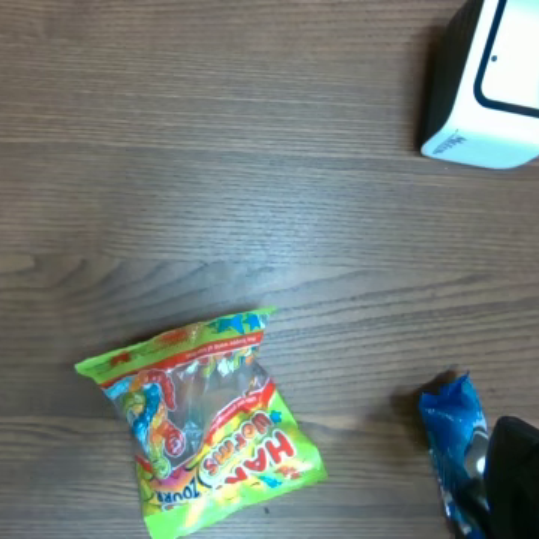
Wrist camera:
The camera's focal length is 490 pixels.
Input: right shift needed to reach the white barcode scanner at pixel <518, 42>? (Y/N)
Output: Y.
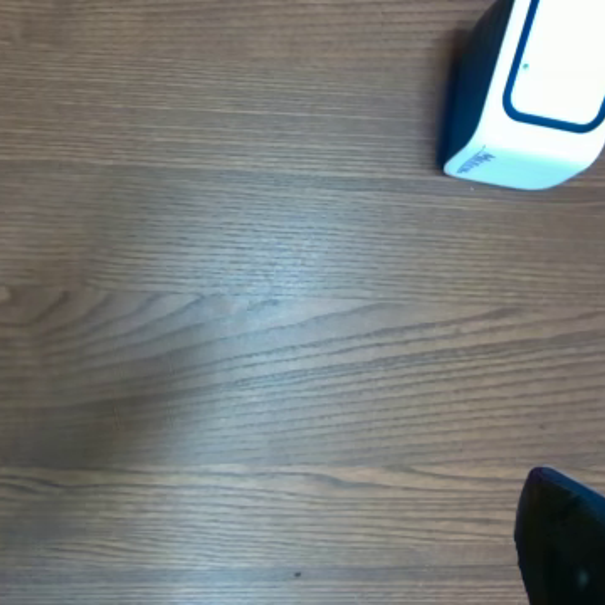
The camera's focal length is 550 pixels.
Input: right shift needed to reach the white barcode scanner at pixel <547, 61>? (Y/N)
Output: Y.
